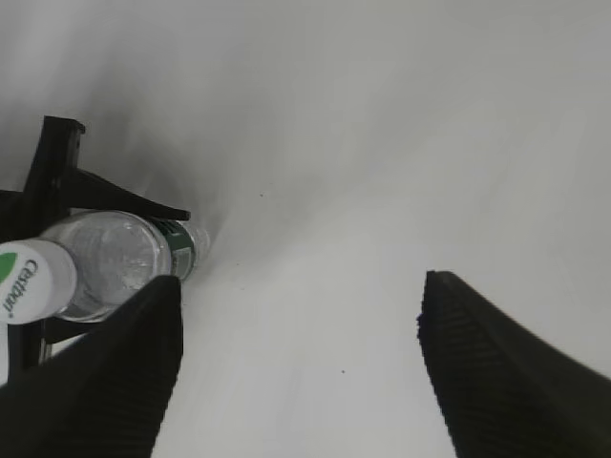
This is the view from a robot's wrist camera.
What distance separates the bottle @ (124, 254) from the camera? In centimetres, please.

around 24.3 cm

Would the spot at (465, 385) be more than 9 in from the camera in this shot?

no

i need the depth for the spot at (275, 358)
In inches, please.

around 13.7 in

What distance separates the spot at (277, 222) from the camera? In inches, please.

around 13.6 in

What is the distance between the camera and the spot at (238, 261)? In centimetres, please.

around 35.0 cm

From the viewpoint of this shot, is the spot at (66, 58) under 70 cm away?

yes

